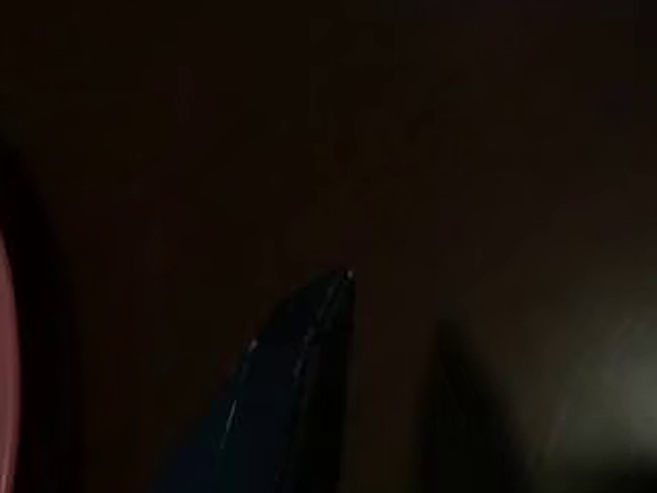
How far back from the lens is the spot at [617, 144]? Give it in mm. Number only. 141
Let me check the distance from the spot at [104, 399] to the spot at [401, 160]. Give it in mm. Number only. 80
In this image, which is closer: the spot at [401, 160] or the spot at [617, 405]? spot at [617, 405]
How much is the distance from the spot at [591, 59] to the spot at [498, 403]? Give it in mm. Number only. 66
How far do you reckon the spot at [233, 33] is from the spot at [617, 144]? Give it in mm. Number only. 96
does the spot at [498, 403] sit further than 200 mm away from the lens No.
